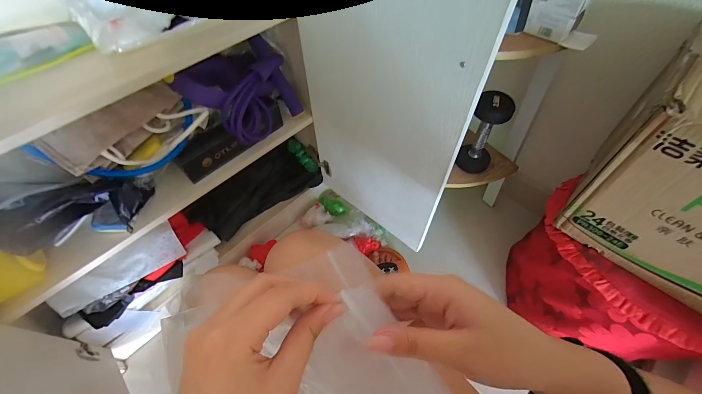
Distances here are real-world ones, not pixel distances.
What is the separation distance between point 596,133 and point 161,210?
1060 mm

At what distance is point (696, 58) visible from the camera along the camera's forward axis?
417 mm

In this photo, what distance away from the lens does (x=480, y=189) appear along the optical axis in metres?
1.03

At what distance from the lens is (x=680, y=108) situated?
36.7 centimetres

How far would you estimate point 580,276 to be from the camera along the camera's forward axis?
1.878ft

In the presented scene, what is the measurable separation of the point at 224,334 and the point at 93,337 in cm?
74.9

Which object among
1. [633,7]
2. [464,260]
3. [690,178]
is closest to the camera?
[690,178]

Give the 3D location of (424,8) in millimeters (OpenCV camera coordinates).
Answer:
(94, -240, 394)

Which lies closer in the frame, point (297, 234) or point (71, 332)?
point (297, 234)

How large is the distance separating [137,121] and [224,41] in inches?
8.40

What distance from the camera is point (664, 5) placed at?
1.831 ft

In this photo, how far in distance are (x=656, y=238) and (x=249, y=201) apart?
862mm

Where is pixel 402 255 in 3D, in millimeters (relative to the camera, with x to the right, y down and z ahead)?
(152, 173, 920)

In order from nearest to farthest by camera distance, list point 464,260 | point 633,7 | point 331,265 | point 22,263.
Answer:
point 331,265, point 22,263, point 633,7, point 464,260

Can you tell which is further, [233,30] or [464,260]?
[464,260]

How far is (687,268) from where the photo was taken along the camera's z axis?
479 mm

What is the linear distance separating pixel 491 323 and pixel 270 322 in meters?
0.14

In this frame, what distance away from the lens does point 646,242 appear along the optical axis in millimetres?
495

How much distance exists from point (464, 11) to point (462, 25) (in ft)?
0.05

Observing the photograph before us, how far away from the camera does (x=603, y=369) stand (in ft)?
0.73

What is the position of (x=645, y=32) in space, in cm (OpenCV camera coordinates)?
(58.0, -32.5, 61.1)

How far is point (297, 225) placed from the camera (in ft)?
3.29

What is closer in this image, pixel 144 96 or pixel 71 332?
pixel 144 96
